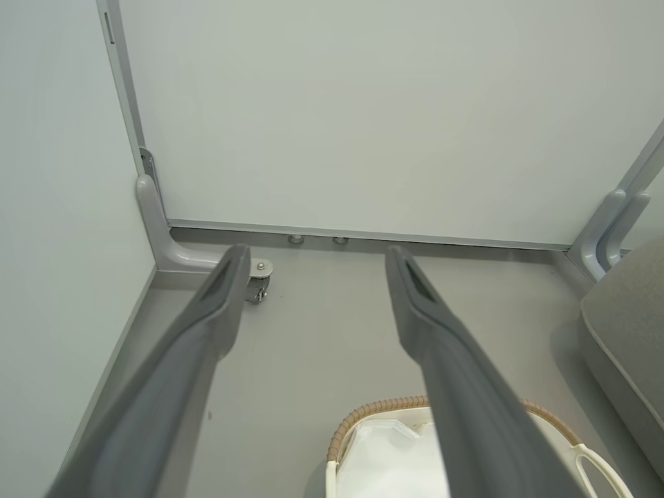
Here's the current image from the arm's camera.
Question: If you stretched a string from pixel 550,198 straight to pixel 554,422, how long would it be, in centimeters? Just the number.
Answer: 48.7

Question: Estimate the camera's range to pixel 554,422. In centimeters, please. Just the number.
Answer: 40.8

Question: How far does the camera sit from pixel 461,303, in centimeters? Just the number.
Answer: 73.8

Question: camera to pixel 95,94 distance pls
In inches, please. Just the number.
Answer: 13.9

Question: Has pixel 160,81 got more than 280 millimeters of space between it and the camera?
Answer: yep

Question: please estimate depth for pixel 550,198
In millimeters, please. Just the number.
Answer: 726

